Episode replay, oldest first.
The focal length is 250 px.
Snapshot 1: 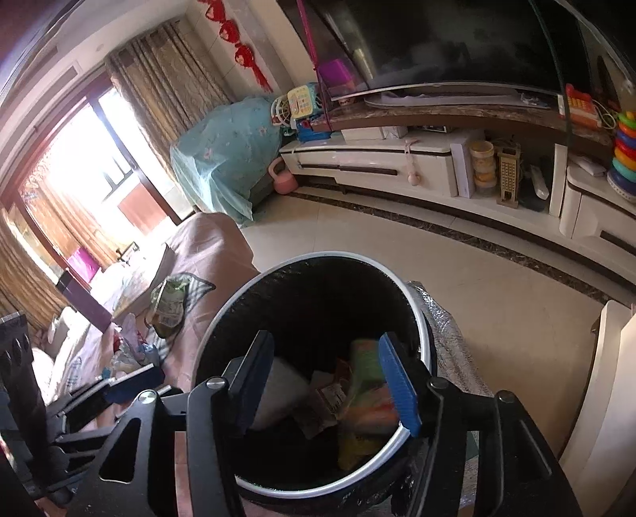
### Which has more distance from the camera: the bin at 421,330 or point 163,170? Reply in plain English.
Ranking point 163,170 and the bin at 421,330 by depth, the farther comes out as point 163,170.

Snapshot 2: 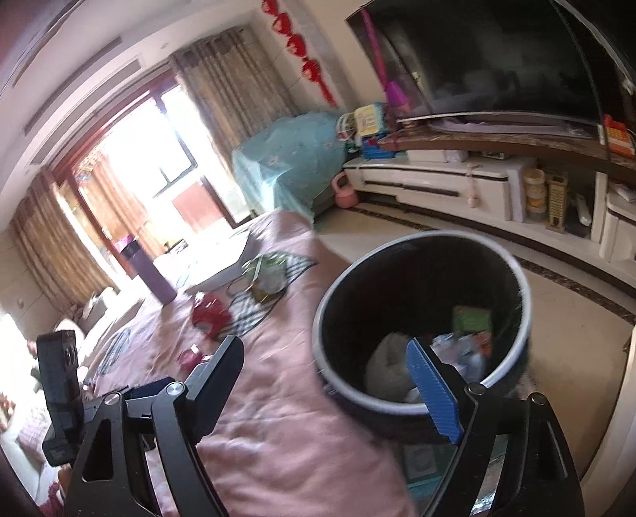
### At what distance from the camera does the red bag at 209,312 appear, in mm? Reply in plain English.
From the viewpoint of this photo, the red bag at 209,312 is 347 mm away.

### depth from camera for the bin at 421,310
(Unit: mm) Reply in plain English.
Measured from the camera, the bin at 421,310 is 297 mm away.

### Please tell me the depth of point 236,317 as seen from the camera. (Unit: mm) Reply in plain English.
The distance between the lens and point 236,317 is 363 mm.

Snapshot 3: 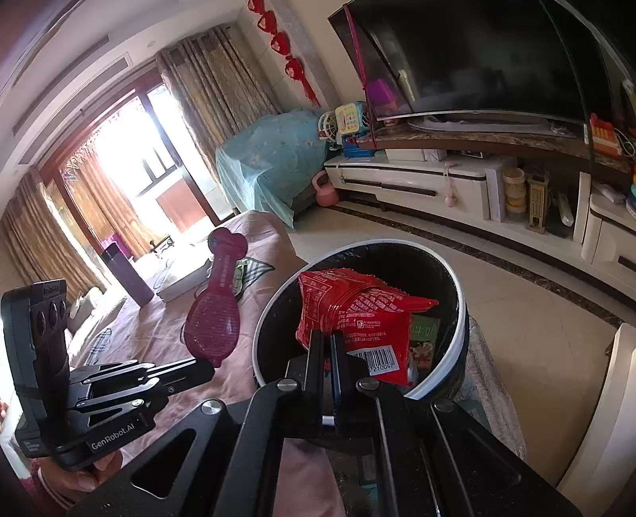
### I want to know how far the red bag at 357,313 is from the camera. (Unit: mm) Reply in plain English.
From the viewpoint of this photo, the red bag at 357,313 is 130 mm away.

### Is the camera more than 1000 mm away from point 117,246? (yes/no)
no

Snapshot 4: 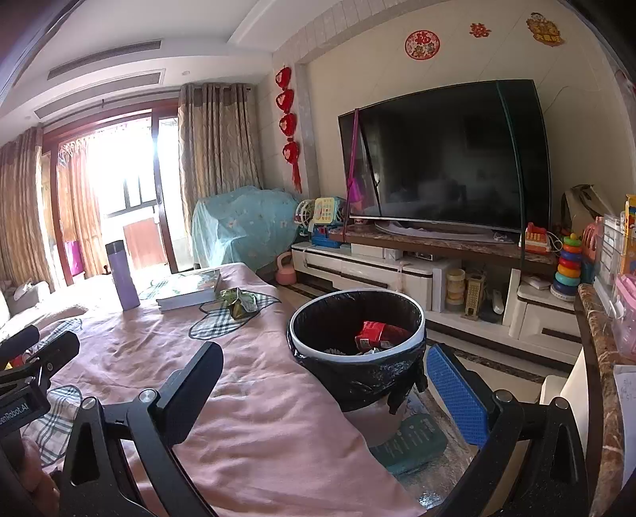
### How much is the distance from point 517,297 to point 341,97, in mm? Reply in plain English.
Between point 517,297 and point 341,97, the distance is 1749 mm.

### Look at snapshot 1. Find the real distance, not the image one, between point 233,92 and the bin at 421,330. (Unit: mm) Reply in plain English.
The actual distance between point 233,92 and the bin at 421,330 is close to 2729 mm.

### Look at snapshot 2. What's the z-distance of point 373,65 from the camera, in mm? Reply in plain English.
In camera coordinates, point 373,65 has a depth of 937 mm.

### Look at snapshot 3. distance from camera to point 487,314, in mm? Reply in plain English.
Point 487,314 sits 636 mm from the camera.

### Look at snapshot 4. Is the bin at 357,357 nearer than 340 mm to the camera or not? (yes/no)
yes

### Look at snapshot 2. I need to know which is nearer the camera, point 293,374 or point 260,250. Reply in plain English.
Of point 293,374 and point 260,250, the shallower in depth is point 293,374.

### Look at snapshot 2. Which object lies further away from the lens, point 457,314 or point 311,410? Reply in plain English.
Of the two, point 457,314 and point 311,410, the farther is point 457,314.

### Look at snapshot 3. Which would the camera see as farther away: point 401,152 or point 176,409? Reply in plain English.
Of point 401,152 and point 176,409, the one with the larger depth is point 401,152.

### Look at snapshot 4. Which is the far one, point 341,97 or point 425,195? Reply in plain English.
Of point 341,97 and point 425,195, the more distant from the viewpoint is point 341,97.

